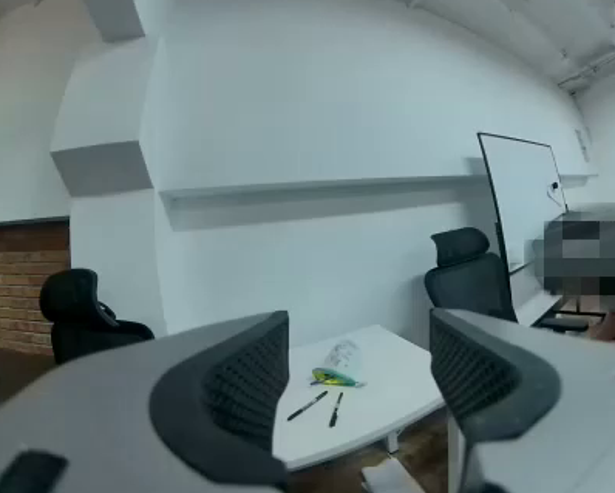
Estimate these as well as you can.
From the pens @ (311, 404), how far is pixel (292, 6)? About 1940 millimetres.
Camera distance of the pens @ (311, 404)? About 635 millimetres.
In terms of depth, which comes first from the camera: pixel (413, 336) or pixel (326, 138)? Pixel (326, 138).
Find the distance between pixel (297, 23) and the camera. About 1003 millimetres.
distance from pixel (297, 23) to pixel (337, 221)? About 1206 millimetres.
the camera and pixel (292, 6) more than 700 millimetres apart? Yes.
Find the real distance, not the image one, between pixel (410, 139) and pixel (413, 336). About 1132 millimetres.
